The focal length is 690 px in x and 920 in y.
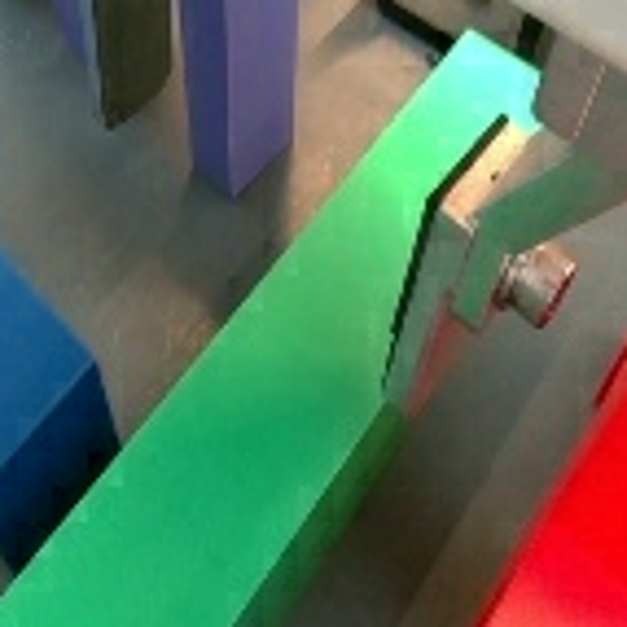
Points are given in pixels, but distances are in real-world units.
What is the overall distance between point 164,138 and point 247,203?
3.8 centimetres

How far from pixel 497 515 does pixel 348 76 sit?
13.1 cm

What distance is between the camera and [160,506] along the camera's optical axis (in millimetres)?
138

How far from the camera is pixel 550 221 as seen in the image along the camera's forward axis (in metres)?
0.111

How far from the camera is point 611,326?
0.211 meters

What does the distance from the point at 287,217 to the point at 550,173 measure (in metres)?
0.123

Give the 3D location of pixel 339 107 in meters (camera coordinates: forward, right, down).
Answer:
(0.247, 0.009, -0.054)

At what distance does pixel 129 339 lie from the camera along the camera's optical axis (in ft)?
0.651

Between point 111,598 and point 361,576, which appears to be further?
point 361,576

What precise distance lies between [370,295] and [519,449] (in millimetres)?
57

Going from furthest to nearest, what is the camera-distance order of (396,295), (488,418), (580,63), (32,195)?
1. (32,195)
2. (488,418)
3. (396,295)
4. (580,63)

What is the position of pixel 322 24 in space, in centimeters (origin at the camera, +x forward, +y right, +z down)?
(26.7, 0.3, -8.2)

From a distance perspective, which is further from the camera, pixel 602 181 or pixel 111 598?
pixel 111 598

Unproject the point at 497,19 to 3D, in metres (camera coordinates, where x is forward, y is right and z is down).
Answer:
(0.263, 0.066, -0.080)

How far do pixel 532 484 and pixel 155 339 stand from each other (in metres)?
0.107

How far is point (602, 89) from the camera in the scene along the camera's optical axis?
0.100 m

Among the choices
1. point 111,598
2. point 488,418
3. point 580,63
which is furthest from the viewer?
point 488,418

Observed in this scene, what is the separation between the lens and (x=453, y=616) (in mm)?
169

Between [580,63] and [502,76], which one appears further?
[502,76]

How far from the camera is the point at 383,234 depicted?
6.84 inches

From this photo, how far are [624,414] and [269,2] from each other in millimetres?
139

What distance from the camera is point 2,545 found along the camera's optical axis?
0.494 ft

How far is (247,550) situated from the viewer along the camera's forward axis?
135 mm
